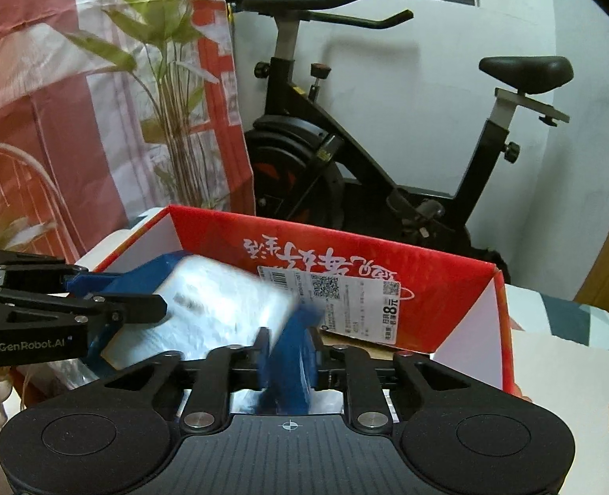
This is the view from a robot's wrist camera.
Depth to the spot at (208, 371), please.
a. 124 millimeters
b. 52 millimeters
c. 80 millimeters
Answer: c
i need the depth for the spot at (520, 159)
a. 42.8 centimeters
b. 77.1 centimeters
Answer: b
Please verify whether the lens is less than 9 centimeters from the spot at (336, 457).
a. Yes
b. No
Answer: a
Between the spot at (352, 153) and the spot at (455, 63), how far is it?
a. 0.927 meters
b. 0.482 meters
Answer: b
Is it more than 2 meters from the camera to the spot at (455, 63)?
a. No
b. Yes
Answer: a
